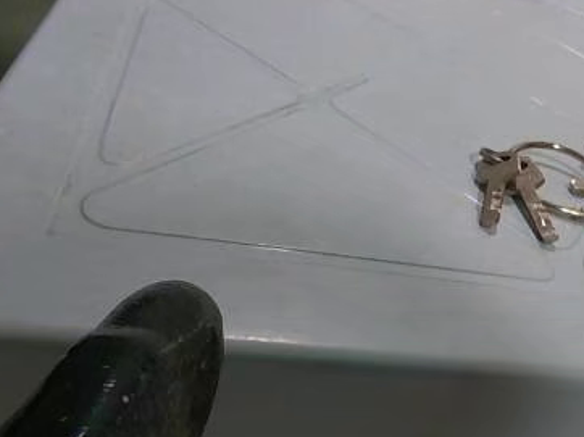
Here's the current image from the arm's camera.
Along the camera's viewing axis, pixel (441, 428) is 15.8 cm out.
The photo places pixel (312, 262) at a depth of 17.3 cm.
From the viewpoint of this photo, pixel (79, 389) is 7.0 cm away.
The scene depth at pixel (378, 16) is 36.9 cm.
